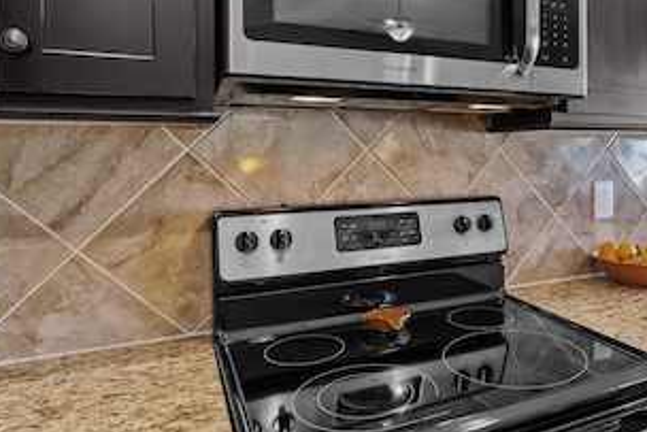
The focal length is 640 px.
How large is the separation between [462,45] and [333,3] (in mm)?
271

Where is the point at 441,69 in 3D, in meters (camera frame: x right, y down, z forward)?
(0.22, -0.28, 1.18)

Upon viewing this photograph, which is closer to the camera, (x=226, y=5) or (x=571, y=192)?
(x=226, y=5)

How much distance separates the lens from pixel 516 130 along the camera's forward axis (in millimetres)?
1624

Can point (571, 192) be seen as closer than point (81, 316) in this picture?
No

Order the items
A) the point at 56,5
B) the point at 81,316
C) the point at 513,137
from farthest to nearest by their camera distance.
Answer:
the point at 513,137 > the point at 81,316 > the point at 56,5

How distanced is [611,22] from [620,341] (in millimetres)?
778

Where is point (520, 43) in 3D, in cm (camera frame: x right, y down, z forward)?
(39, -34, 120)

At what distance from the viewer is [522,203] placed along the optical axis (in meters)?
1.77

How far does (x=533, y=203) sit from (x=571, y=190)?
15 cm

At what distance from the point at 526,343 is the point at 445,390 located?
297mm

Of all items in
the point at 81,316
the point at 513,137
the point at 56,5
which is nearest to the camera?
the point at 56,5

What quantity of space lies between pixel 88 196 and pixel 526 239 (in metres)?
1.11

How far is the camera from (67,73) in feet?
3.32

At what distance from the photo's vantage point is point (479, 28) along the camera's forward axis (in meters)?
1.21

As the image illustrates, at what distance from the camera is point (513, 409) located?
99 centimetres

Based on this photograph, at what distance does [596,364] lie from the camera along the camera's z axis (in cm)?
115

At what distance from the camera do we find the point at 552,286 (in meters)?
1.78

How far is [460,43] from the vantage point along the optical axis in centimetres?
120

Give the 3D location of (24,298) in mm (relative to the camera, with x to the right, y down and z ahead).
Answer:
(-547, 150, 1378)

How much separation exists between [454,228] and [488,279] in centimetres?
18

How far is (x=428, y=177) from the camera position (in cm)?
166

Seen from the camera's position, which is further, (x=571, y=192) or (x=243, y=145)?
(x=571, y=192)
